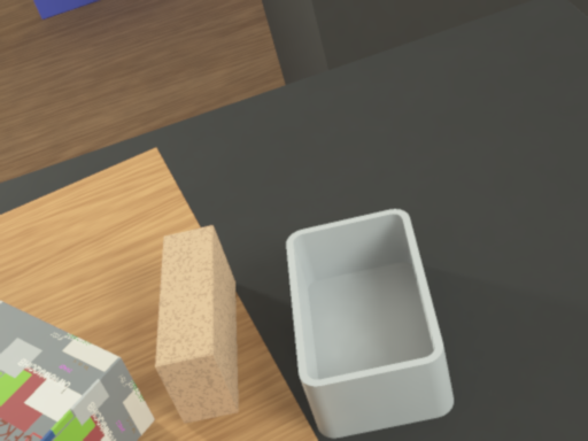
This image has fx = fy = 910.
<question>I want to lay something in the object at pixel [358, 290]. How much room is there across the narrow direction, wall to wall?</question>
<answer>0.059 meters</answer>
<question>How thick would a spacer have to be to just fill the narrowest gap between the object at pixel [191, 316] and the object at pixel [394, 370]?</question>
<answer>0.038 meters</answer>
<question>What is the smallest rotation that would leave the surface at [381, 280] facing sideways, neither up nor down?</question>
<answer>90°</answer>
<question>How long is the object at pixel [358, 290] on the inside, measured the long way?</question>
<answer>0.100 meters</answer>
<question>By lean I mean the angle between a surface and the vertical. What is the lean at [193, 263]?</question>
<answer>90°</answer>
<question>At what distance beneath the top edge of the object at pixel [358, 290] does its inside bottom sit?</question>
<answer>0.036 meters</answer>
